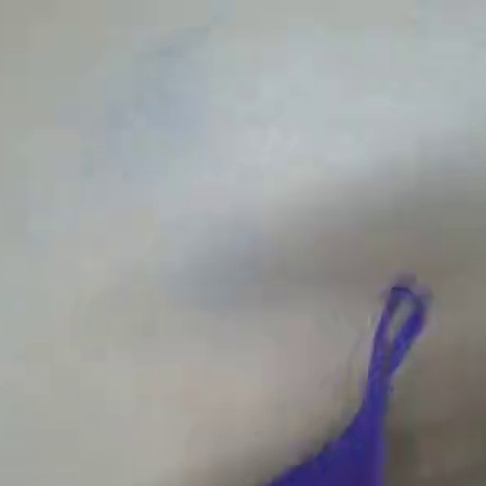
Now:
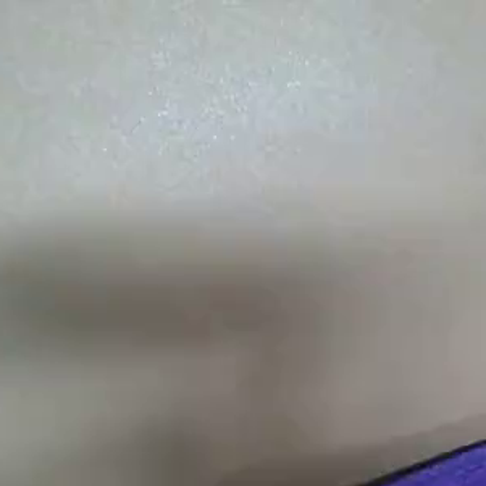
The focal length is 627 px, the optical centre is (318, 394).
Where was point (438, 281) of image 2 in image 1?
out of view
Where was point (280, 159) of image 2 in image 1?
out of view
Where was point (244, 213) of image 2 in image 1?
out of view
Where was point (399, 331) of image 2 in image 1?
out of view
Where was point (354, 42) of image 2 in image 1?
out of view
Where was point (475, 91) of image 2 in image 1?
out of view
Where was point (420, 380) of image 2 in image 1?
out of view
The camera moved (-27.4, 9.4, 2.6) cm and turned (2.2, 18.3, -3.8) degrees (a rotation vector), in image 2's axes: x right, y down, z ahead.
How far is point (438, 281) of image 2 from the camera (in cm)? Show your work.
Match in image 1: out of view, so can't triangulate
Depth ≈ 16.4 cm
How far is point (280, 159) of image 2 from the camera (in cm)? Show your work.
Match in image 1: out of view, so can't triangulate
Depth ≈ 14.9 cm
